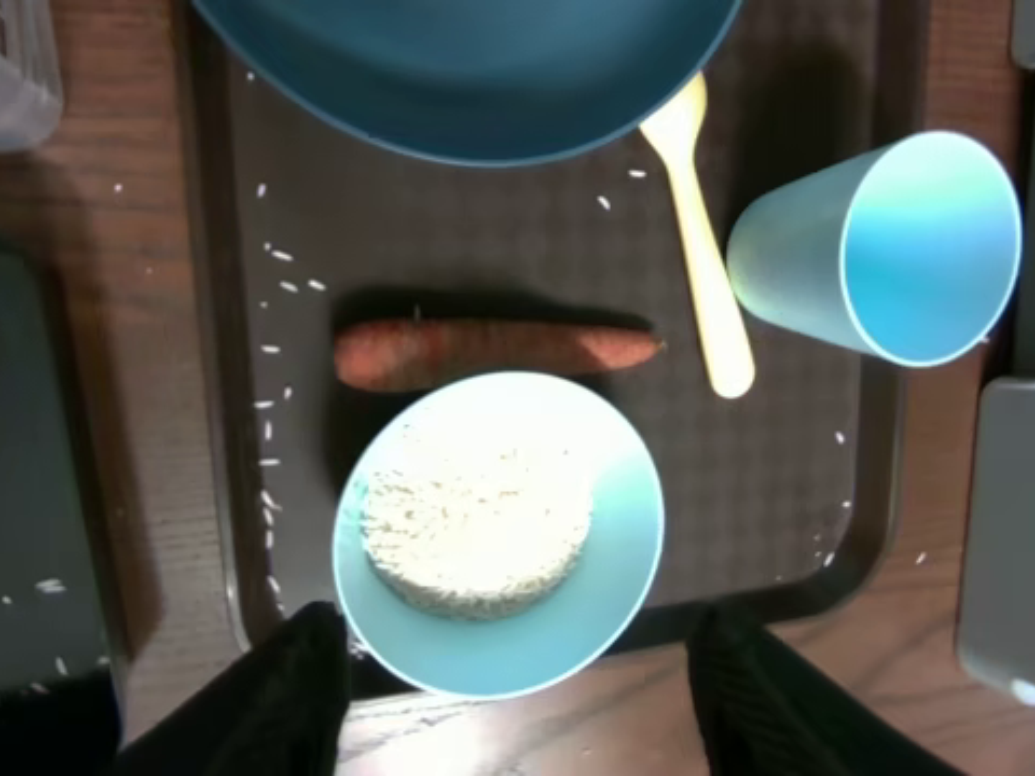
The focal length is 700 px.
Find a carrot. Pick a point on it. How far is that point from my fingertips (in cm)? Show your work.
Where the fingertips would meet: at (505, 637), depth ~ 9.5 cm
Carrot: at (488, 352), depth ~ 26.0 cm
Forward = object depth - fingertip depth = 26.0 - 9.5 = 16.5 cm
Right of the fingertips ~ -0.8 cm
Down from the fingertips ~ -4.7 cm
Straight-line distance = sqrt(forward**2 + right**2 + down**2) = sqrt(16.5**2 + (-0.8)**2 + (-4.7)**2) = 17.2 cm
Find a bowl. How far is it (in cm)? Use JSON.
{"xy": [497, 529], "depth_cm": 28.2}
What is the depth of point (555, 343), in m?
0.270
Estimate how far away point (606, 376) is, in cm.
29.6
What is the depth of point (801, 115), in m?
0.303
